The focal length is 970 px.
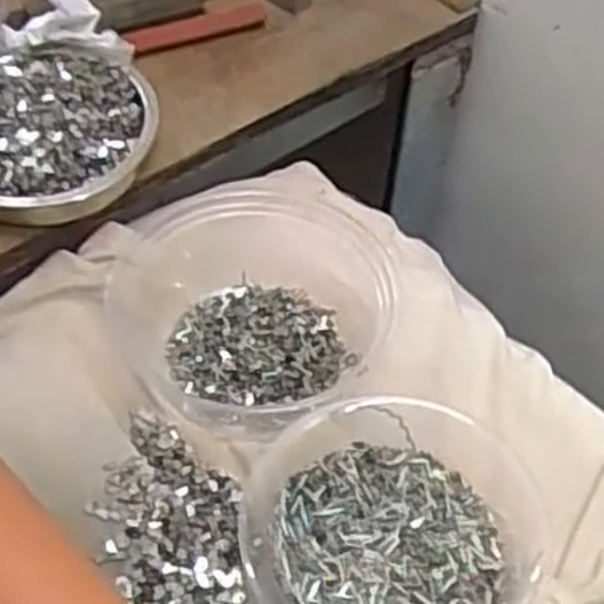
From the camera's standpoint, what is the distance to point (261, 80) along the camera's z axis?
0.600m

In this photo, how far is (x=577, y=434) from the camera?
481 mm

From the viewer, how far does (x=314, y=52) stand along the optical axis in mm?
622

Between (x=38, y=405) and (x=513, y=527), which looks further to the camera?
(x=38, y=405)

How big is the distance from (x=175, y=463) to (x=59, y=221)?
147 mm

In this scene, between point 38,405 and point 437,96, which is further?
point 437,96

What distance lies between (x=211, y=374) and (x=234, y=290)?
0.054 meters

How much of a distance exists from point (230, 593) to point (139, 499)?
66 millimetres

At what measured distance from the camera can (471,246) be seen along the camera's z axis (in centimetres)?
75.3

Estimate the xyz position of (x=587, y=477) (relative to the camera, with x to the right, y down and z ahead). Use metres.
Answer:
(0.136, 0.084, 0.463)

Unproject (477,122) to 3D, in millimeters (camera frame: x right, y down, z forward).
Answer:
(125, -128, 700)

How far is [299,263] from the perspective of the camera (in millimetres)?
528

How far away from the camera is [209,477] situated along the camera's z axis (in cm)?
46.0

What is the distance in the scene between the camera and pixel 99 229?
0.535 m

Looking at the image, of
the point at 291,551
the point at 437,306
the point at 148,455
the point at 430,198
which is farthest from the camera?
the point at 430,198

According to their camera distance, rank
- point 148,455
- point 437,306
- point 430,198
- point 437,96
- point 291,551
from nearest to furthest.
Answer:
point 291,551 → point 148,455 → point 437,306 → point 437,96 → point 430,198

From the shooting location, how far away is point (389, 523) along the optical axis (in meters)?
0.412

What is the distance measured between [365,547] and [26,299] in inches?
9.26

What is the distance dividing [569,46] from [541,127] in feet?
0.201

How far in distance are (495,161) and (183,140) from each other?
0.251 meters

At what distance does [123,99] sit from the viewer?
0.547m

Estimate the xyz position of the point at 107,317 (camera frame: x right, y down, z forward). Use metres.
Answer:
(-0.103, 0.008, 0.514)

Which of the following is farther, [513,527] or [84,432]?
[84,432]
